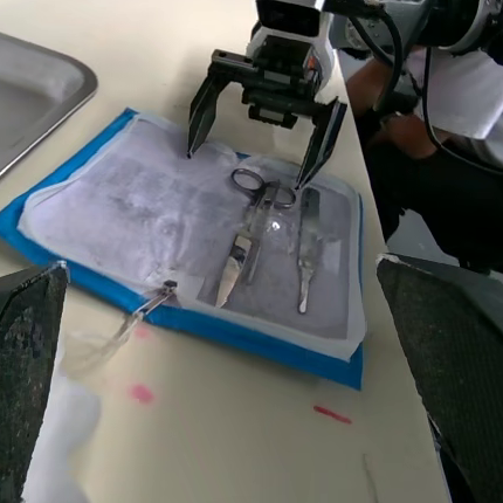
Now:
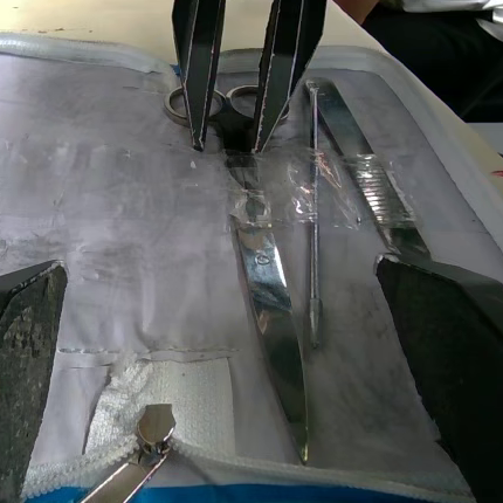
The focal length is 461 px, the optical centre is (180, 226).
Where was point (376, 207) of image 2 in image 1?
[307, 263]
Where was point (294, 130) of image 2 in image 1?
[287, 213]
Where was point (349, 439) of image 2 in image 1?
[242, 338]
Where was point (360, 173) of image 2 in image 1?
[310, 246]
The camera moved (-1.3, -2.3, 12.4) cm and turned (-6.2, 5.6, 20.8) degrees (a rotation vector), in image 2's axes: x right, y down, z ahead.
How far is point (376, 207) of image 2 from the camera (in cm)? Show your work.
Same point in image 1: (307, 263)
Lens distortion: small
Corrected for the turn = (307, 263) rotated by (6.2, -5.6, -20.8) degrees = (257, 175)
Parallax in x = 257 - 376 = -119 px
Pixels from centre = 257 - 180 = 77 px
Depth = (focal length · move right - pixels from centre · move ahead) / parallax = (461 · (-1.3) - 77 · 12.4) / (-119) = (-599.3 - 954.8) / (-119) = -1554.1 / (-119) = 13.1 cm
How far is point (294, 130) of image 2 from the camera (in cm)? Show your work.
Same point in image 1: (287, 213)
Lens distortion: small
Corrected for the turn = (287, 213) rotated by (6.2, -5.6, -20.8) degrees = (222, 135)
Parallax in x = 222 - 294 = -72 px
Pixels from centre = 222 - 180 = 42 px
Depth = (focal length · move right - pixels from centre · move ahead) / parallax = (461 · (-1.3) - 42 · 12.4) / (-72) = (-599.3 - 520.8) / (-72) = -1120.1 / (-72) = 15.6 cm
